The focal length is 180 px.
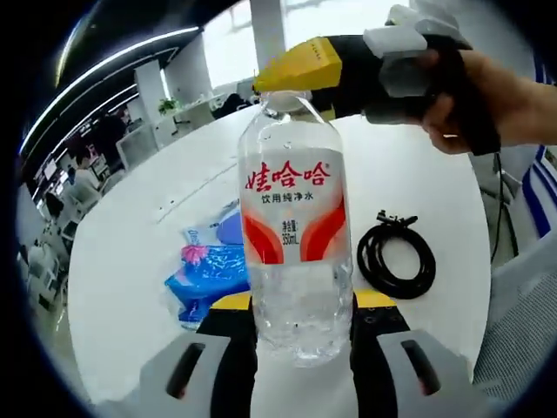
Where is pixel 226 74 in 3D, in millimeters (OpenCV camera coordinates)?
(-1450, -2889, 2774)

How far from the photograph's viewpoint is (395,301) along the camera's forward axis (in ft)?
0.56

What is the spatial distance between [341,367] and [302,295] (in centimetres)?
13.2

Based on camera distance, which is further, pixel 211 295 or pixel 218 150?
pixel 218 150

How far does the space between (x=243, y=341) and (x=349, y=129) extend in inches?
23.94

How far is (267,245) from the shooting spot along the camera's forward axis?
7.8cm

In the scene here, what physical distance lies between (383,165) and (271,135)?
36.2 centimetres

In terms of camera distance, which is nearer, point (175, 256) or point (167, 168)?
point (175, 256)

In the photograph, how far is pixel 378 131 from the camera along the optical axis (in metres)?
0.52

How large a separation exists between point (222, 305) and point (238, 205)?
238 mm

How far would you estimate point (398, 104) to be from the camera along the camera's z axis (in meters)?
0.11

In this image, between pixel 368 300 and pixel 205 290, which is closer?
pixel 368 300

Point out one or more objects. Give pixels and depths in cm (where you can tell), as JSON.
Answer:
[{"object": "coiled black cable", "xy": [396, 257]}, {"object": "white tabletop", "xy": [122, 261]}, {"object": "blue wipes packet", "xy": [209, 270], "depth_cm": 19.0}]

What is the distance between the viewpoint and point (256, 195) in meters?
0.08

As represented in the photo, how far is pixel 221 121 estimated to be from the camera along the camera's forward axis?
81.7cm

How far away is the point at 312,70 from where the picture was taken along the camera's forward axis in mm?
74

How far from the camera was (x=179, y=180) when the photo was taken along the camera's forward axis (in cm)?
41.4

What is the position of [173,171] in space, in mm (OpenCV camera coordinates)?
(-378, -131, 462)
